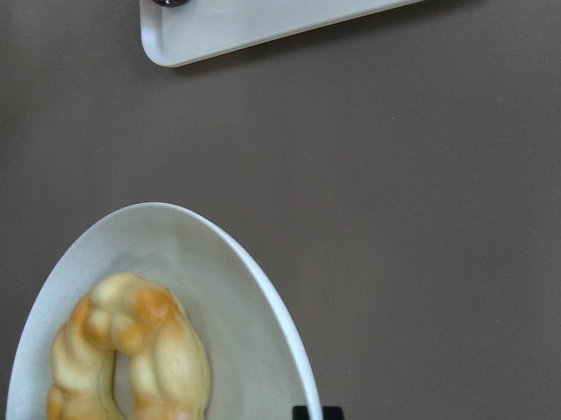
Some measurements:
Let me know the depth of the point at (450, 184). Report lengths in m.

0.269 meters

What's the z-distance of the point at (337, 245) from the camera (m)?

0.298 meters

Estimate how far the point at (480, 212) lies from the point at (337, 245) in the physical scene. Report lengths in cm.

9.8 centimeters

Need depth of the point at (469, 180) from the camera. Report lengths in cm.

26.5 centimeters

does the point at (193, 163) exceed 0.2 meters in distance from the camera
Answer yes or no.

yes

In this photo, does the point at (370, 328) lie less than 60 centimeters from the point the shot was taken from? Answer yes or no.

yes

